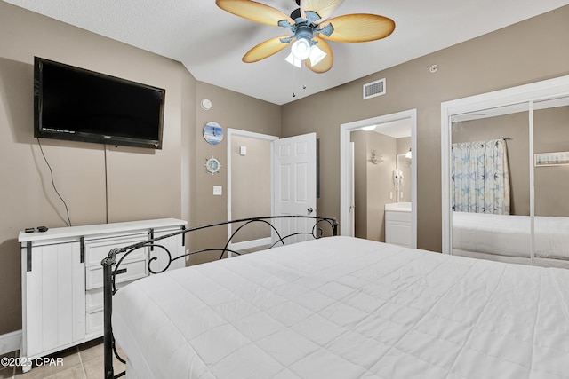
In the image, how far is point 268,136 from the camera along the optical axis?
4.16 meters

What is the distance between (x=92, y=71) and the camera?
2.23 m

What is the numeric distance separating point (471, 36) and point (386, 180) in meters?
3.18

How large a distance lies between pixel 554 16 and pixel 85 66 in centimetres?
396

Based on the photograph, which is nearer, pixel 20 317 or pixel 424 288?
pixel 424 288

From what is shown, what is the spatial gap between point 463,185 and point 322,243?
161 cm

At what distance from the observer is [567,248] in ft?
6.64

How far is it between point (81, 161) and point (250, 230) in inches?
129

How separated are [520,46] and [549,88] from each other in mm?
437

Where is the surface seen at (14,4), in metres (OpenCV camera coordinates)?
(-2.11, -1.44, 1.99)

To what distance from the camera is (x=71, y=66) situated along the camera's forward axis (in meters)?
2.14

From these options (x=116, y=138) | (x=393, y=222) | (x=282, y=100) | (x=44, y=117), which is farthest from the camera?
(x=393, y=222)

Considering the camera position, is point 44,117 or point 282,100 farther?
point 282,100

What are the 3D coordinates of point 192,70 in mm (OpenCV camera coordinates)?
(-1105, -1431, 3064)

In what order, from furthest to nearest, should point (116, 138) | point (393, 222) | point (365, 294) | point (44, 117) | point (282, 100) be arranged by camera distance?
point (393, 222)
point (282, 100)
point (116, 138)
point (44, 117)
point (365, 294)

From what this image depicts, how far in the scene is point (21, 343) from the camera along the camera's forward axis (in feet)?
6.48

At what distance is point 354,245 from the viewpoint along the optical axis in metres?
1.96

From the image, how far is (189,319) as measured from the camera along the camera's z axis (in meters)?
0.90

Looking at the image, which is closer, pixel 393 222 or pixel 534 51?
pixel 534 51

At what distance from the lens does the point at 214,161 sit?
349cm

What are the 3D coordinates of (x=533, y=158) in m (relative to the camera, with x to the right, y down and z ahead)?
(2.11, -0.26, 2.16)

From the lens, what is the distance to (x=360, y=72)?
307 centimetres

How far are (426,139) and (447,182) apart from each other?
0.50 meters
